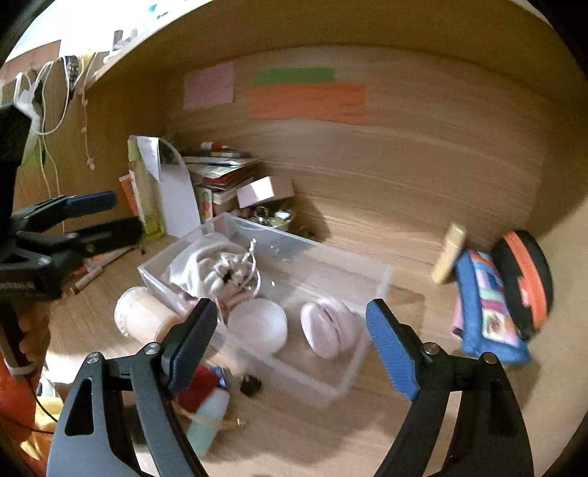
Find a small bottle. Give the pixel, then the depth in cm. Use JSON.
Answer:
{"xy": [209, 418], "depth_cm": 14.3}

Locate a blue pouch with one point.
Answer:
(486, 312)

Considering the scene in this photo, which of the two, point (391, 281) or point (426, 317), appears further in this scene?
point (391, 281)

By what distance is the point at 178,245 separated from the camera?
0.897 ft

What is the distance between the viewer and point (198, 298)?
0.825 ft

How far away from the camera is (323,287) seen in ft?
1.024

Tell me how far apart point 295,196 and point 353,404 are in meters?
0.340

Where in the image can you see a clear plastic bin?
[371, 274]

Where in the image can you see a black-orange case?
(525, 279)

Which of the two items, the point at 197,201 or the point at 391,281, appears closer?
the point at 391,281

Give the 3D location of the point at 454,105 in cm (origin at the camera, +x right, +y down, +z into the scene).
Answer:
(22.7, -19.2, 20.8)

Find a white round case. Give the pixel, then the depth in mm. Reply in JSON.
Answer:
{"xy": [259, 325], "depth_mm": 224}

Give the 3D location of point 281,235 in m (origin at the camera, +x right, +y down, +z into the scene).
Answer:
(-0.012, -0.011, 0.296)

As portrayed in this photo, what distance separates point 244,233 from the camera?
33.4cm

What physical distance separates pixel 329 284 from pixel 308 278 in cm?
3.1

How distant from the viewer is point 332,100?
29.0cm

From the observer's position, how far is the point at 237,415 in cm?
16.7

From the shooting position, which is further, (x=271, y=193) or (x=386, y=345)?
(x=271, y=193)

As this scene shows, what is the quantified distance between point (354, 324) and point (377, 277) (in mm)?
78

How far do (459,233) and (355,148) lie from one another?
0.200 meters

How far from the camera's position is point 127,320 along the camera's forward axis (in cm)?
19.2

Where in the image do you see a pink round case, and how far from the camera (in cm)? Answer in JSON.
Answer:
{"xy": [328, 325], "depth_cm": 19.2}

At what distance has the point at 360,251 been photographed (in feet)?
1.302
